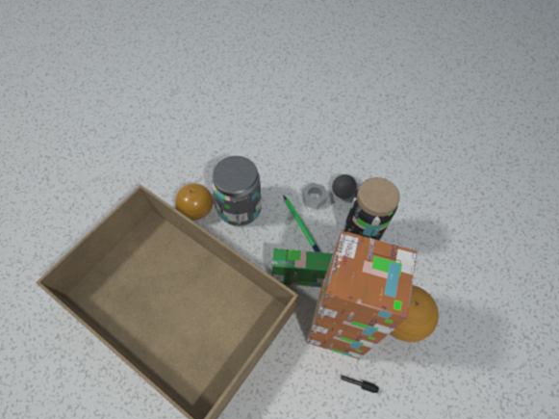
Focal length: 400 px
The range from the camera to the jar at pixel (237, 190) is 0.583 m.
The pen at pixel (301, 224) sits 0.666 m from the camera.
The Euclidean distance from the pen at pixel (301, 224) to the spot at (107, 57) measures 0.586 m.
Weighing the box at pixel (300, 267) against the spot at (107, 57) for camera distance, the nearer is the box at pixel (300, 267).
